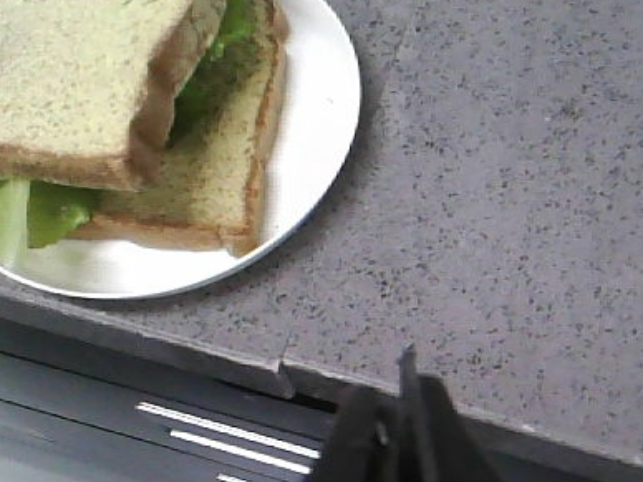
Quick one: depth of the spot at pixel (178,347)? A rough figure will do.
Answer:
It's roughly 0.33m from the lens.
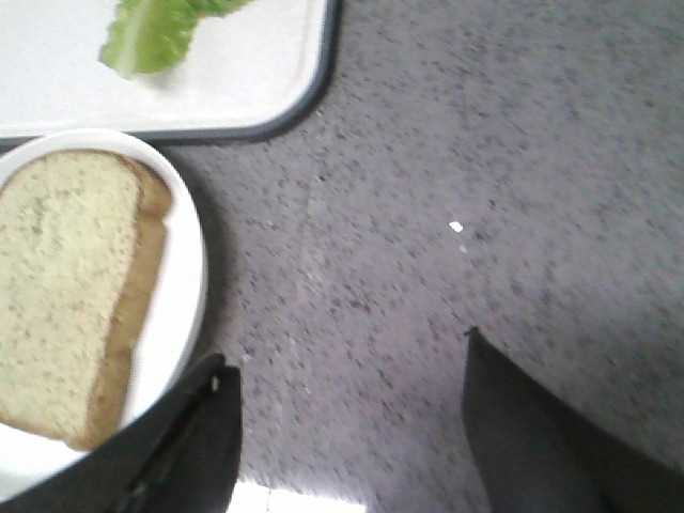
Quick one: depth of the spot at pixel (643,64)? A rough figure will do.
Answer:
It's roughly 0.24m from the lens.
